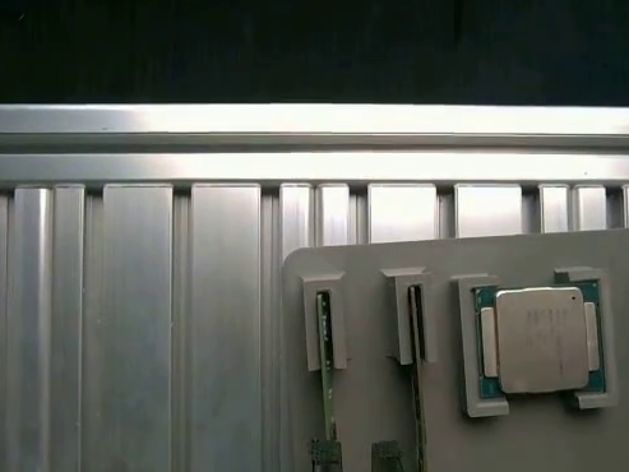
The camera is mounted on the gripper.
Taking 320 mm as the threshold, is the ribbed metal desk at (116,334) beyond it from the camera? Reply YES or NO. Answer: NO
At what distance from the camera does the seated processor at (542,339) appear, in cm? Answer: about 20.0 cm
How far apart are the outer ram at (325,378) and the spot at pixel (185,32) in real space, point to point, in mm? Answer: about 1090 mm
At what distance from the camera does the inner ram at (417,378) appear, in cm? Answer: about 18.9 cm
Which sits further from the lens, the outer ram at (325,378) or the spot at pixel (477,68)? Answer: the spot at pixel (477,68)
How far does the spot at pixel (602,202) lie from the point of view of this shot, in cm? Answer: about 22.8 cm
